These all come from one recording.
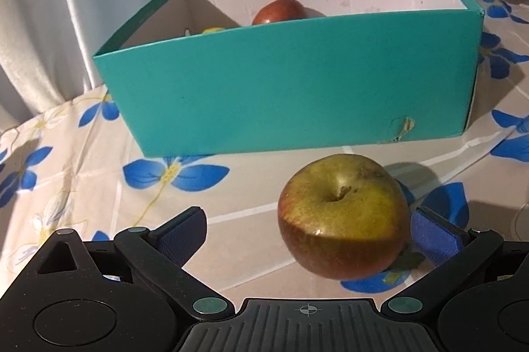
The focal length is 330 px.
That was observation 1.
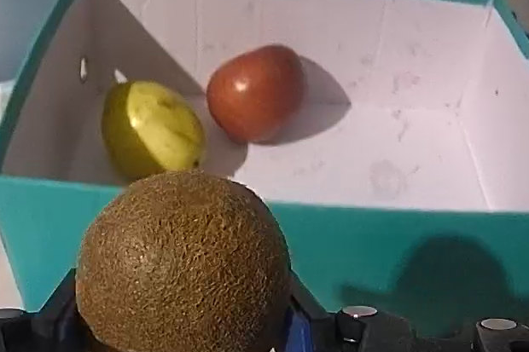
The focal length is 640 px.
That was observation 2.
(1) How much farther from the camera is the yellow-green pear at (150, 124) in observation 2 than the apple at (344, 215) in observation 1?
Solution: 0.226 meters
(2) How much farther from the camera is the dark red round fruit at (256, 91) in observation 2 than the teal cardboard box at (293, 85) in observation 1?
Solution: 0.174 meters
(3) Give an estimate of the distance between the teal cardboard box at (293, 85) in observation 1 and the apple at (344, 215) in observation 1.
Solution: 0.105 meters
